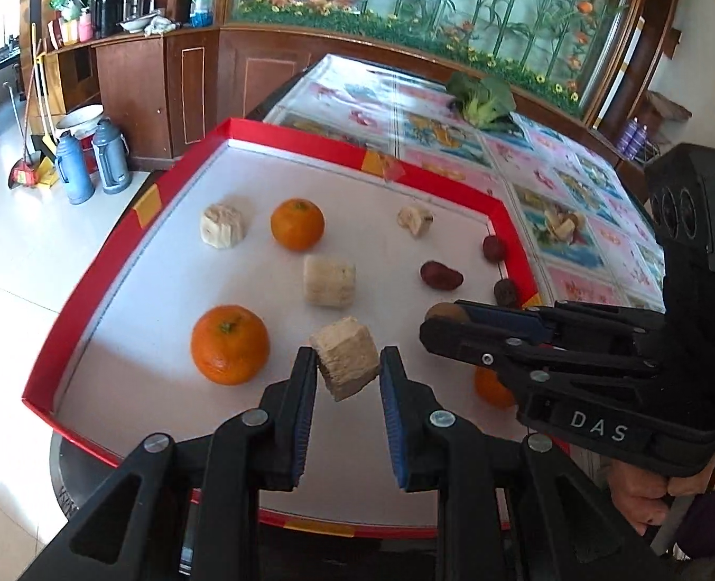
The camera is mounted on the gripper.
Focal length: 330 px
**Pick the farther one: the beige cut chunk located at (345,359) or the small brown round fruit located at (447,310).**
The small brown round fruit sits farther back.

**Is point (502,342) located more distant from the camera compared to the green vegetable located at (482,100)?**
no

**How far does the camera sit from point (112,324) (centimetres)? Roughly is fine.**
13 cm, roughly.

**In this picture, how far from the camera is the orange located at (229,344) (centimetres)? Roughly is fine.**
Approximately 12 cm.

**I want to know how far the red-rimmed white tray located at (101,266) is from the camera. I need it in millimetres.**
Its depth is about 128 mm.

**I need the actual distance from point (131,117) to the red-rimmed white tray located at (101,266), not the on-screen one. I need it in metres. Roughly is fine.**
Roughly 1.51 m.

